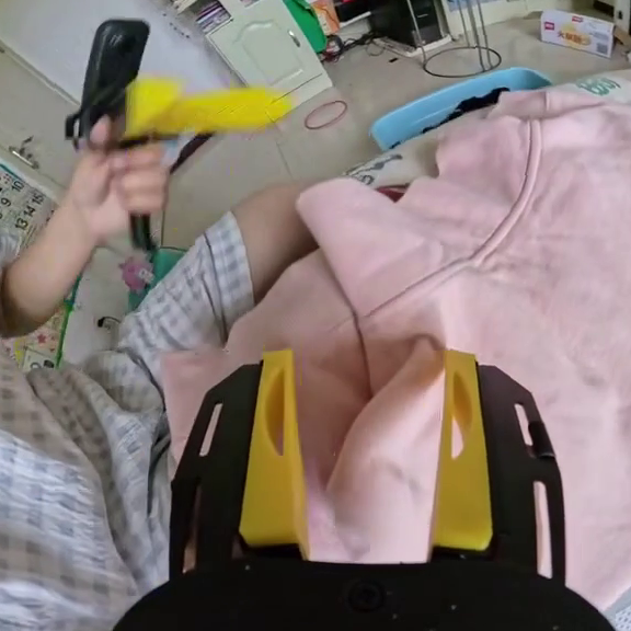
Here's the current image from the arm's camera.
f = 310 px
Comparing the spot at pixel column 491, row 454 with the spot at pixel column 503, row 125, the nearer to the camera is the spot at pixel column 491, row 454.
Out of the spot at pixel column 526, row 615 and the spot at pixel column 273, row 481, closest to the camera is the spot at pixel column 526, row 615.
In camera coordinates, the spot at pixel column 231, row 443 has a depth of 8.1 cm.
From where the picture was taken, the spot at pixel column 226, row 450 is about 7.8 cm away.
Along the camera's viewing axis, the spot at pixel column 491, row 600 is 3.1 cm out.
